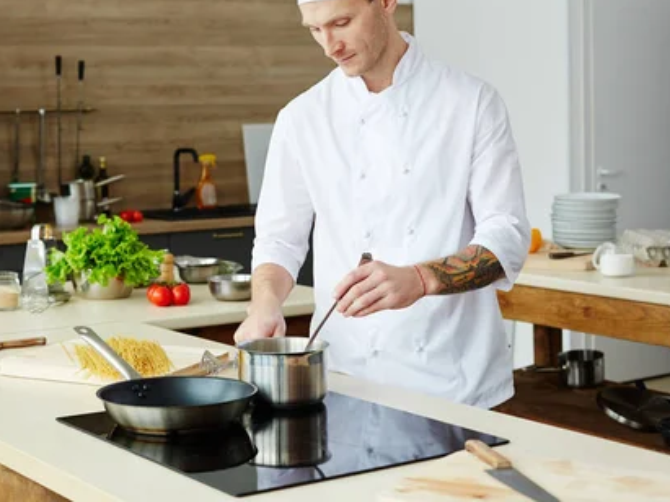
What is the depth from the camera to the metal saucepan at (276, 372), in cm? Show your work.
Edges: (237, 372), (326, 372)
Actual size parallel to the image plane ≈ 16.3 cm
Size in pixels = 326 − 237 = 89 px
Focal length ≈ 1390 px
Distance from the camera = focal length × actual size ÷ size in pixels = 1390 × 16.3 ÷ 89 = 254.6 cm
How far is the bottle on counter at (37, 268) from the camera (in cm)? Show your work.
Edges: (35, 224), (35, 312)
Actual size parallel to the image plane ≈ 25.4 cm
Size in pixels = 312 − 224 = 88 px
Distance from the camera = focal length × actual size ÷ size in pixels = 1390 × 25.4 ÷ 88 = 401.2 cm
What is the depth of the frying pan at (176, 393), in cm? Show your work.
Edges: (74, 329), (256, 393)
Actual size parallel to the image plane ≈ 33.1 cm
Size in pixels = √((256 − 74)² + (393 − 329)²) = 193 px
Distance from the camera = focal length × actual size ÷ size in pixels = 1390 × 33.1 ÷ 193 = 238.4 cm
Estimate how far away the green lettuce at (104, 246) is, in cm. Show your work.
Edges: (49, 252), (162, 257)
Actual size parallel to the image plane ≈ 33.9 cm
Size in pixels = √((162 − 49)² + (257 − 252)²) = 113 px
Distance from the camera = focal length × actual size ÷ size in pixels = 1390 × 33.9 ÷ 113 = 417.0 cm
